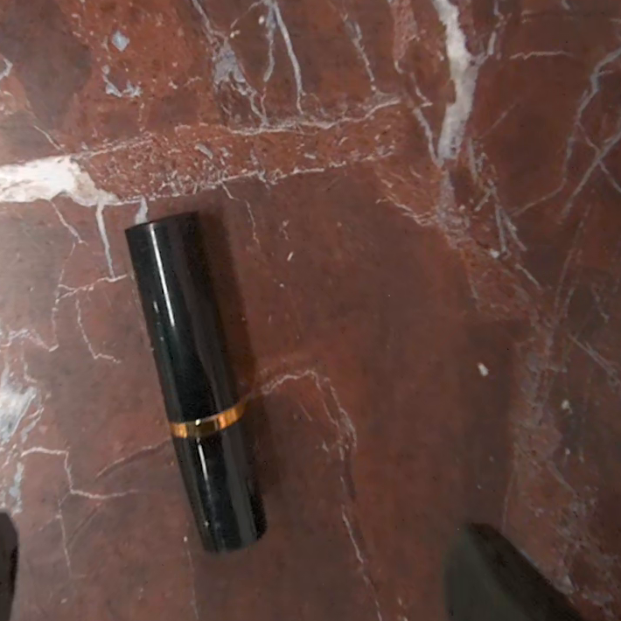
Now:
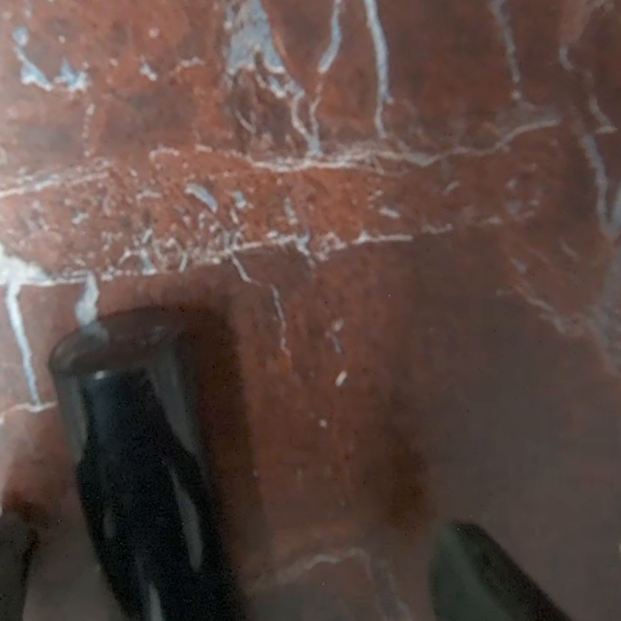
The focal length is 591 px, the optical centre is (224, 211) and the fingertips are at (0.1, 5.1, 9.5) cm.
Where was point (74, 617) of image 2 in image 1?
[138, 419]
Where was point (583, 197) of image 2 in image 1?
[420, 143]
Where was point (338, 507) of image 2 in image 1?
[295, 340]
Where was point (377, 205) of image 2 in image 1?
[302, 151]
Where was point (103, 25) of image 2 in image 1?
[148, 62]
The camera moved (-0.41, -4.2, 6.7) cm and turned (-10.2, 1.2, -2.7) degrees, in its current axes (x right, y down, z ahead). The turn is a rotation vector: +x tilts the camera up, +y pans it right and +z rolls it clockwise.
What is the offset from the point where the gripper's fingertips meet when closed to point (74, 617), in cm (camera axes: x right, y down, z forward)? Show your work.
Match in image 1: (138, 419)
Lens distortion: small
With the camera's turn undone = (138, 419) rotated by (10.2, -1.2, 2.7) degrees = (122, 303)
Disparity in y = 303 - 617 = -314 px
Pixels from centre = 303 - 211 = 92 px
Depth = (focal length * move down - pixels from centre * move ahead) / disparity = (591 * (-4.2) - 92 * 6.7) / (-314) = (-2482.2 - 616.4) / (-314) = -3098.6 / (-314) = 9.9 cm
Right of the camera: about -2.5 cm
Down from the camera: about 6.3 cm
Offset = (right, down, depth) - fingertips = (-2.5, 6.3, 9.9) - (0.1, 5.1, 9.5) = (-2.6, 1.2, 0.4) cm
Would the fingertips close on that exact spot? maybe
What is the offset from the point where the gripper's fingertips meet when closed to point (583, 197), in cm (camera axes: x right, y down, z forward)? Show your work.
Match in image 1: (420, 143)
Lens distortion: small
With the camera's turn undone = (420, 143) rotated by (10.2, -1.2, 2.7) degrees = (419, 43)
Disparity in x = 419 - 583 = -164 px
Pixels from centre = 419 - 224 = 195 px
Depth = (focal length * move right - pixels from centre * move ahead) / disparity = (591 * (-0.41) - 195 * 6.7) / (-164) = (-242.31 - 1306.5) / (-164) = -1548.81 / (-164) = 9.4 cm
Right of the camera = (x - centre x) * depth / focal length = (583 - 224) * 9.4 / 591 = 5.7 cm
Down from the camera = (y - centre y) * depth / focal length = (197 - 211) * 9.4 / 591 = -0.2 cm
Offset = (right, down, depth) - fingertips = (5.7, -0.2, 9.4) - (0.1, 5.1, 9.5) = (5.6, -5.3, -0.1) cm
Would the fingertips close on that exact spot? no
